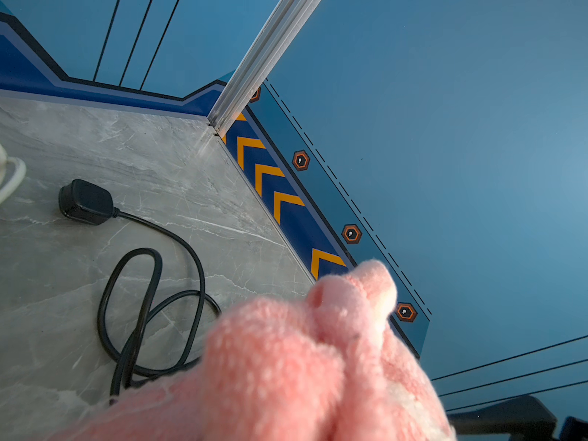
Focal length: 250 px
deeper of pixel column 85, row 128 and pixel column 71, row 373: pixel column 85, row 128
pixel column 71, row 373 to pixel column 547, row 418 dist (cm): 37.3
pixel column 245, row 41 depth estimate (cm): 52.1
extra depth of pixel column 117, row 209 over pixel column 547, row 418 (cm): 18.1
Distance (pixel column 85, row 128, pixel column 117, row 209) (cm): 13.5
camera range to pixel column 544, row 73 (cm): 35.1
